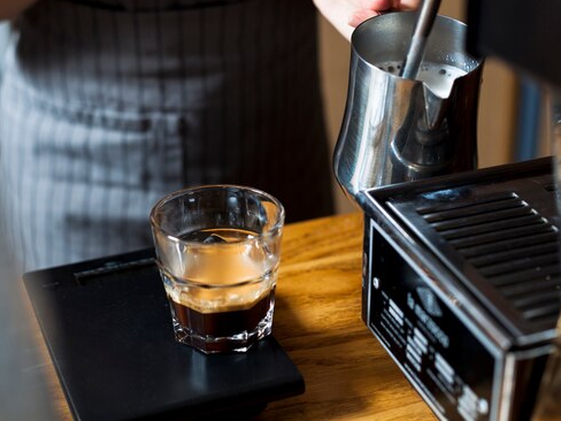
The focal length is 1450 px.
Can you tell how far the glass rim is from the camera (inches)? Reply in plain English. Depth: 38.5 in.
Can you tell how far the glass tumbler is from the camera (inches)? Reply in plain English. Depth: 35.8 in.
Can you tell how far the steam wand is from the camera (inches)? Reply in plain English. Depth: 35.6 in.
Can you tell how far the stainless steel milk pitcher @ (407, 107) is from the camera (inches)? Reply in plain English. Depth: 36.7 in.
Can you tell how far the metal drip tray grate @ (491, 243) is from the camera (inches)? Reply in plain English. Depth: 33.9 in.
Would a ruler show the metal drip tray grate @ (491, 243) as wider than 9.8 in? Nope
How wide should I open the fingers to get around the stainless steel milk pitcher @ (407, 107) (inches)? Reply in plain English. 3.4 in
